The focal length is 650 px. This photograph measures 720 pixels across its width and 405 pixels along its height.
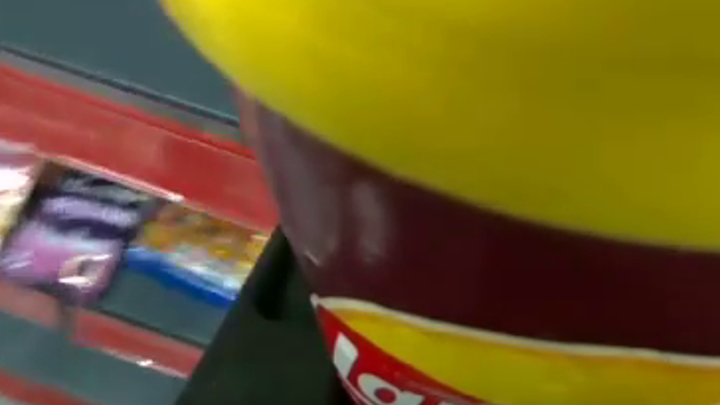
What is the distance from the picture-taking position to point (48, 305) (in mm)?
707

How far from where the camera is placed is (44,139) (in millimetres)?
314

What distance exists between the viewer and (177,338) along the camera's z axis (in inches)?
26.82

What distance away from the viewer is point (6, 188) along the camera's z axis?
2.420 feet

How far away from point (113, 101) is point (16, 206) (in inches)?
19.84

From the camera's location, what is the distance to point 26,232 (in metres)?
0.725

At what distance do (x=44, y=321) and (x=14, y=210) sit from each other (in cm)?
12.0

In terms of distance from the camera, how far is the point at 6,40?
0.322 metres

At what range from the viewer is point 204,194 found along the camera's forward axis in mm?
301

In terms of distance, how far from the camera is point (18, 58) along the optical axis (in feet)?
1.036

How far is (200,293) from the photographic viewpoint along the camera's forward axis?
0.685m

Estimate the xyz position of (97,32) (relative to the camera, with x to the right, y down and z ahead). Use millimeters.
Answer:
(-123, -81, 326)

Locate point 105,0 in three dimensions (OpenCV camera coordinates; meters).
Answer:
(-0.124, -0.101, 0.338)

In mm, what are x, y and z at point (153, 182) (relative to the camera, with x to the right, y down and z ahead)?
(-90, -9, 306)
